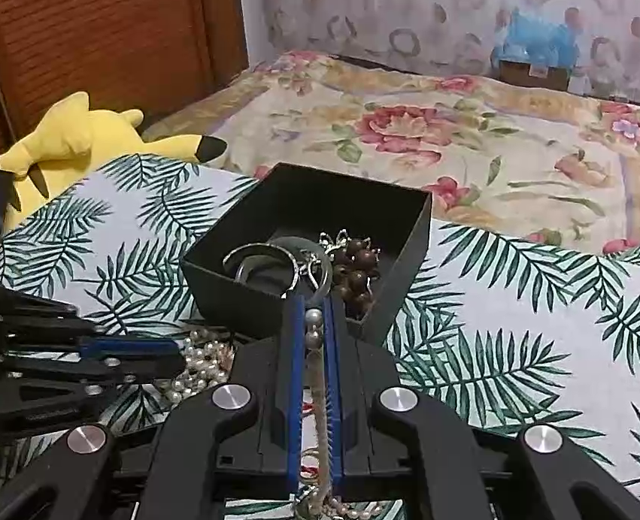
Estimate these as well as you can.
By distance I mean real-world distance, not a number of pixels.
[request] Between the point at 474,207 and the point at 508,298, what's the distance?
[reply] 57.8cm
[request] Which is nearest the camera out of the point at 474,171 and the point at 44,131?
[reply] The point at 44,131
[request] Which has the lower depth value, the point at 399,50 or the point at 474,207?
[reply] The point at 474,207
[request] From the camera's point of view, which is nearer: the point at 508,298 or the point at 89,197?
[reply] The point at 508,298
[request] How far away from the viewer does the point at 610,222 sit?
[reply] 77.3cm
